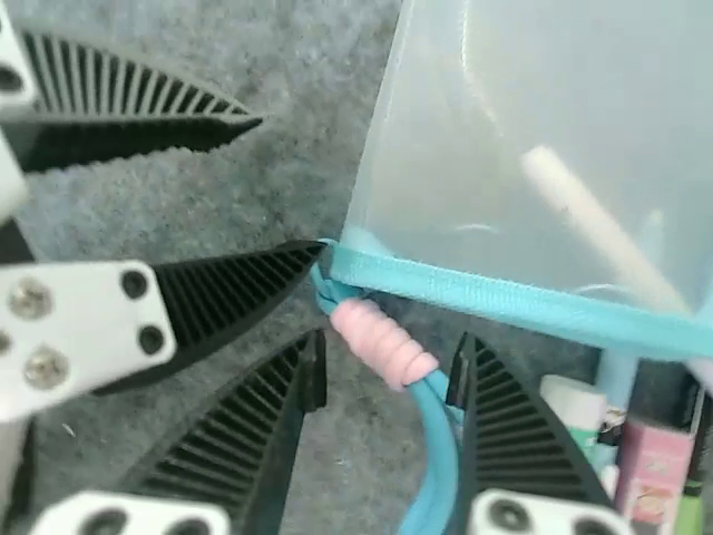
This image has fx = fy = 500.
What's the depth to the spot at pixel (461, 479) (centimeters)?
8.4 cm
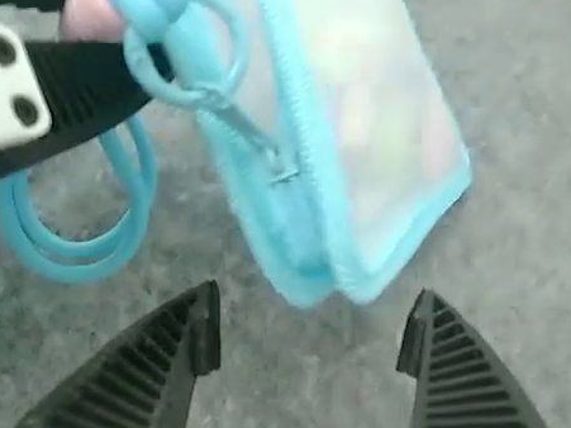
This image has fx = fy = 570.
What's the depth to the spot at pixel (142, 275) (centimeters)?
22.0 cm
